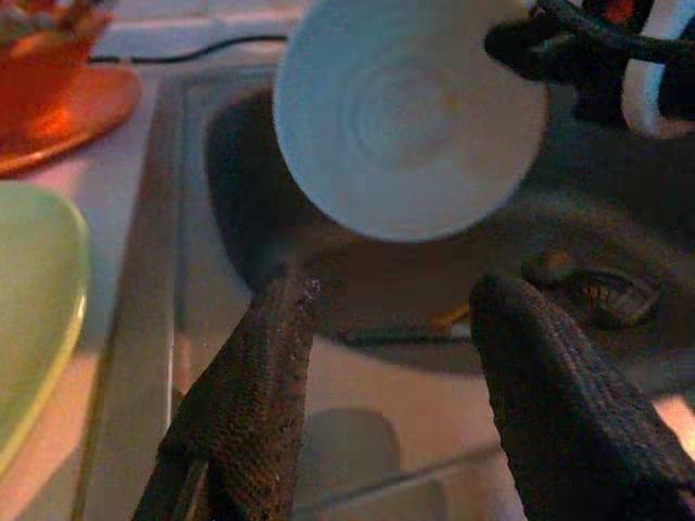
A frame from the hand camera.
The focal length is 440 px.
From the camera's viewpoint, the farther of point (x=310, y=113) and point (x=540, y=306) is point (x=310, y=113).
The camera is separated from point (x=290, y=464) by 0.070 m.
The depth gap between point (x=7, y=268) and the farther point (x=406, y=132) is 0.107 m.
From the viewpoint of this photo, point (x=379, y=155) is 0.270 m away.
